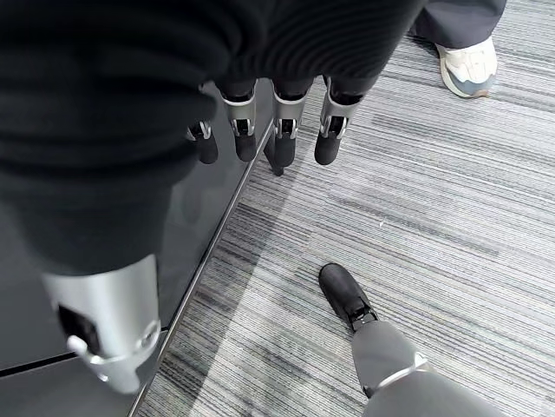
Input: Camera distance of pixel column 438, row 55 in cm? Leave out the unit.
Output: 63.3
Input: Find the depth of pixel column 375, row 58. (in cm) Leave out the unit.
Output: 7.4
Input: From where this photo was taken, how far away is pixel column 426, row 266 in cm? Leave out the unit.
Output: 52.4
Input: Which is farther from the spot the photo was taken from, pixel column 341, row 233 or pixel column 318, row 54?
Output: pixel column 341, row 233
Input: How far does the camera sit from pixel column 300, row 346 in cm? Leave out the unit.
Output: 53.2
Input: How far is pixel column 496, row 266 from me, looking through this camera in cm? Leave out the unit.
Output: 50.3
